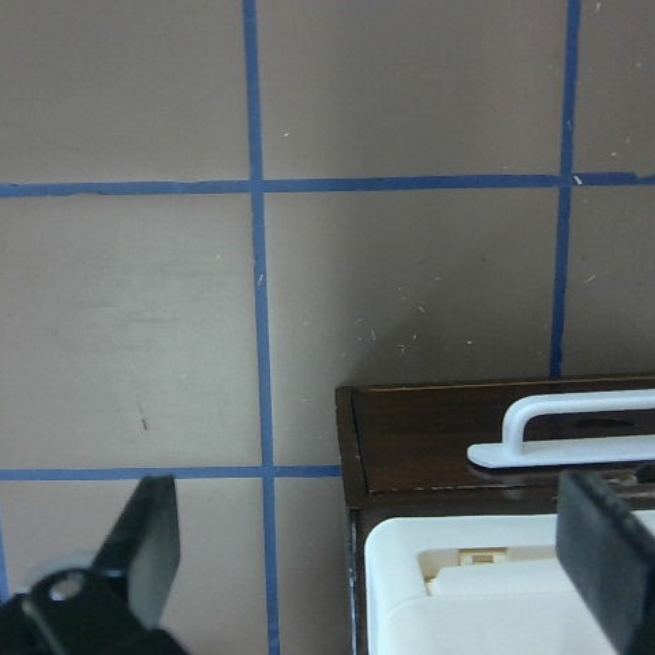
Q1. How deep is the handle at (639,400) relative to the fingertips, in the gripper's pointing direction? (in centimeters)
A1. 20.6 centimeters.

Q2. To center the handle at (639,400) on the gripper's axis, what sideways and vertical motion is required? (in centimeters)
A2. 16.6 centimeters right / 4.7 centimeters down.

